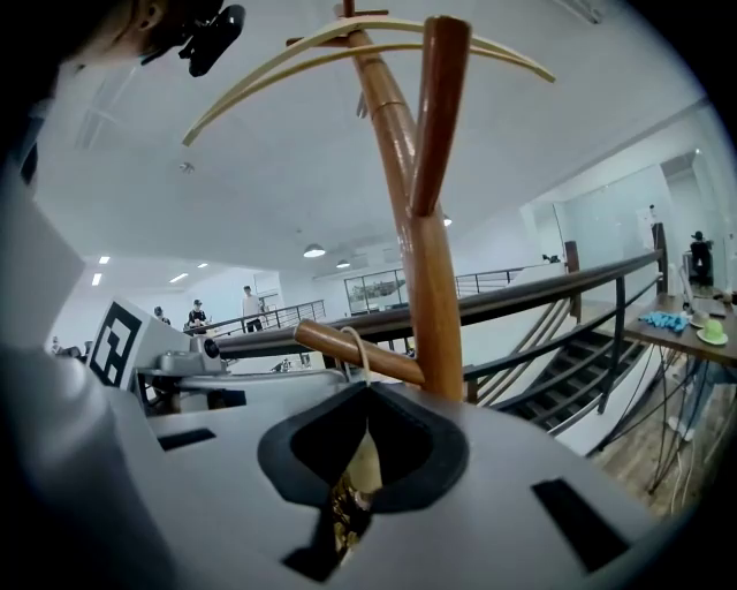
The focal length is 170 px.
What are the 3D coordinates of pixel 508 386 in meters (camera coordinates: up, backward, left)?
(-1.289, -1.886, -1.934)

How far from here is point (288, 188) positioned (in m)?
2.846

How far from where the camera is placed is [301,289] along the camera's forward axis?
5459 millimetres

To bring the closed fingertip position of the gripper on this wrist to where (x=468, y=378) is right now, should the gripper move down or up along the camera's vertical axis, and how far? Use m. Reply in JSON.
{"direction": "down", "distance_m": 0.193}

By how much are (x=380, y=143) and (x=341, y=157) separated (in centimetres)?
339.9

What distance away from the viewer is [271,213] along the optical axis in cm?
328.2

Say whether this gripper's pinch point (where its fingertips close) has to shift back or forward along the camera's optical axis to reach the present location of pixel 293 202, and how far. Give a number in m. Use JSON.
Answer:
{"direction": "forward", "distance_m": 3.126}

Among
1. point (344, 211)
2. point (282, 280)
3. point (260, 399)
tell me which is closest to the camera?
point (260, 399)

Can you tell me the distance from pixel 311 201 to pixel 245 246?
211.4 centimetres

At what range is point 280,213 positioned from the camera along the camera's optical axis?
3395 millimetres

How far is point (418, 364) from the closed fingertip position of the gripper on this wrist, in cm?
4.8

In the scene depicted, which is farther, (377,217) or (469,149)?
(377,217)

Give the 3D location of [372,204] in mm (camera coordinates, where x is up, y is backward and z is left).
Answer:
(2269, -4081, -55)

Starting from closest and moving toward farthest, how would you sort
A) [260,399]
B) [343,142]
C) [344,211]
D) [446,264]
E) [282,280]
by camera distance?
[260,399] → [446,264] → [343,142] → [344,211] → [282,280]

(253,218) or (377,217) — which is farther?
(377,217)

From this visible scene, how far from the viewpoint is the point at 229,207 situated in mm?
2645

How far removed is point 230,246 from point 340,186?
302.9 centimetres

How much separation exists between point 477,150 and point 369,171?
7.323 feet

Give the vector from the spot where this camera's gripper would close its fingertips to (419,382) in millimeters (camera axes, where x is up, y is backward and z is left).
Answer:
(-15, -17, -45)

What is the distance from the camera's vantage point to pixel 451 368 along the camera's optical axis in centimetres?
10.6

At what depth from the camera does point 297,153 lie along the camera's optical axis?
2.229 meters

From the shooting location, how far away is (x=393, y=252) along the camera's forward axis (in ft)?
19.829

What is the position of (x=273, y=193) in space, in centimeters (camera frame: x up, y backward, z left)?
(196.0, -281.5, 186.6)

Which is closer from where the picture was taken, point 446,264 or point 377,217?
point 446,264

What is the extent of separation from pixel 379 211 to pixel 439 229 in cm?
487.1

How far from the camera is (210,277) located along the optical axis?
4.377 metres

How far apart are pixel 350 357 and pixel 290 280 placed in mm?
5811
